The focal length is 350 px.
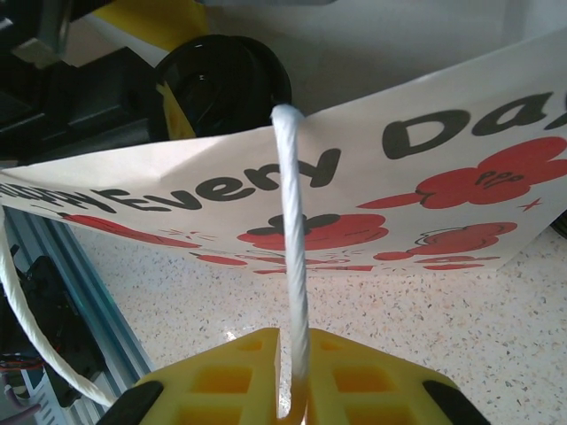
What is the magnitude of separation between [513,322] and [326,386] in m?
0.253

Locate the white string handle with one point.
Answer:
(291, 249)

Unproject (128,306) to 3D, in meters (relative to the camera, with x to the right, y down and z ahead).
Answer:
(-0.181, 0.106, 0.401)

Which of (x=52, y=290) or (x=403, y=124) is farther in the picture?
(x=52, y=290)

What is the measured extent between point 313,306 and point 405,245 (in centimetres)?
16.5

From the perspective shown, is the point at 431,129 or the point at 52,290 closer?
the point at 431,129

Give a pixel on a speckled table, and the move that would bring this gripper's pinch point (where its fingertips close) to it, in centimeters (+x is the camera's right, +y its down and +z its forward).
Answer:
(461, 336), offset (13.3, 5.8, 17.0)

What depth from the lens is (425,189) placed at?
9.7 centimetres

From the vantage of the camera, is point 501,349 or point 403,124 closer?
point 403,124

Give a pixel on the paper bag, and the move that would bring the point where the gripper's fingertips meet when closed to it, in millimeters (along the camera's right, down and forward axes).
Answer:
(372,169), offset (19, -46, -11)

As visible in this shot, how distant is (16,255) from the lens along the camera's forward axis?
516mm

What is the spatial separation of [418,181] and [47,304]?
0.476 meters

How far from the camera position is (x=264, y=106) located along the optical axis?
17.1 centimetres

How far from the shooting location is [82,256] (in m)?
0.455

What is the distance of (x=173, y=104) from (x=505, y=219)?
128 millimetres

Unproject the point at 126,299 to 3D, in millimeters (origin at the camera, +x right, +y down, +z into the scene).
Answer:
(-186, 98, 406)

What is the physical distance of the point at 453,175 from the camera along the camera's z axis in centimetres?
8.8

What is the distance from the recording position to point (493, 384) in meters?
0.247

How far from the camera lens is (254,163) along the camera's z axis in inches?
2.96

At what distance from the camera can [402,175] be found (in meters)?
0.086
